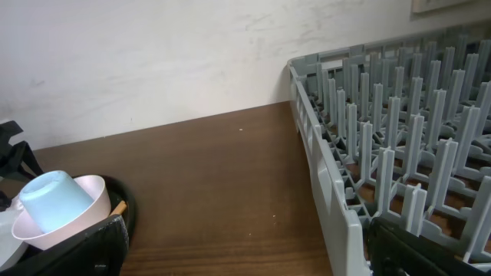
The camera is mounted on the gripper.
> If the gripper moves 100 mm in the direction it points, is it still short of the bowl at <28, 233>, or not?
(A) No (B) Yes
B
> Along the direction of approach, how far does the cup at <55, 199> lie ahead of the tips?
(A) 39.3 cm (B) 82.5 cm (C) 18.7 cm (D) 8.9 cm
C
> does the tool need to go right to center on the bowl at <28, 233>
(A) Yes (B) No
B
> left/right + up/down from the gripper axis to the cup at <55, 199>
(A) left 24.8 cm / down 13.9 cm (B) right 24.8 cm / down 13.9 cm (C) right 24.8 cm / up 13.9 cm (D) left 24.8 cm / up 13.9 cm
A
